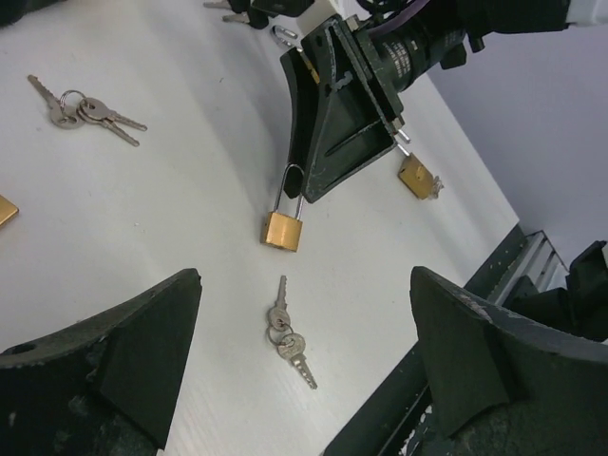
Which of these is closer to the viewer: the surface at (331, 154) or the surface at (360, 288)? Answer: the surface at (331, 154)
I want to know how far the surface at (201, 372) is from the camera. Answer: approximately 223 mm
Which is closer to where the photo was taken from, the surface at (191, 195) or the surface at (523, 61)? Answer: the surface at (191, 195)
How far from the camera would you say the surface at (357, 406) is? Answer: approximately 281 mm
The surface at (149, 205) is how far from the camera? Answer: approximately 249 mm
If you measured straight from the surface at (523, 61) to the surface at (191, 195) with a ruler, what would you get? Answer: approximately 678 mm
